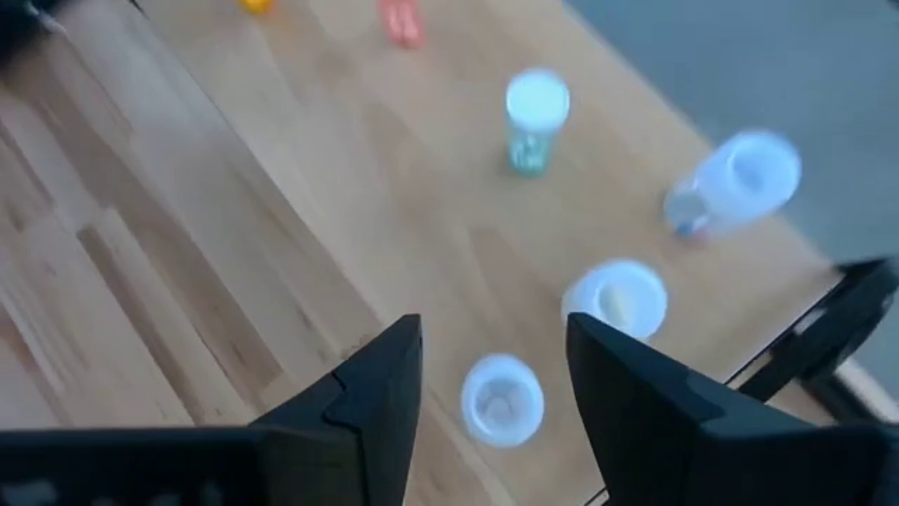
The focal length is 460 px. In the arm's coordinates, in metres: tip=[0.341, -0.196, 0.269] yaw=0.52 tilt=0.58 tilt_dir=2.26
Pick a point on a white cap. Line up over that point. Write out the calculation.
White cap: at (538, 100)
Going straight down, the gripper lands at: (505, 342)
Error right in the picture ~ 0.015 m
Error up in the picture ~ 0.097 m
Picture right, in the arm's axes = (cos(yaw), sin(yaw)) = (cos(0.52), sin(0.52)) = (0.868, 0.497)
Picture up, in the arm's axes = (-sin(yaw), cos(yaw)) = (-0.497, 0.868)
Move = error right * picture right + error up * picture up = 0.015 * (0.868, 0.497) + 0.097 * (-0.497, 0.868) = (-0.035, 0.092) m
New position = tip + move = (0.341, -0.196) + (-0.035, 0.092) = (0.306, -0.104) m
Distance to move = sqrt((-0.035)**2 + 0.092**2) = 0.098 m
Lined up before moving (within 0.02 m)? 0.098 >= 0.02, so no
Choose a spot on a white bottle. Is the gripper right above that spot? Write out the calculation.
White bottle: at (740, 184)
Going straight down, the gripper lands at: (505, 342)
Error right in the picture ~ 0.095 m
Error up in the picture ~ 0.061 m
Picture right, in the arm's axes = (cos(yaw), sin(yaw)) = (cos(0.52), sin(0.52)) = (0.868, 0.497)
Picture up, in the arm's axes = (-sin(yaw), cos(yaw)) = (-0.497, 0.868)
Move = error right * picture right + error up * picture up = 0.095 * (0.868, 0.497) + 0.061 * (-0.497, 0.868) = (0.052, 0.100) m
New position = tip + move = (0.341, -0.196) + (0.052, 0.100) = (0.393, -0.096) m
Distance to move = sqrt(0.052**2 + 0.100**2) = 0.113 m
Lined up (within 0.02 m)? 0.113 >= 0.02, so no
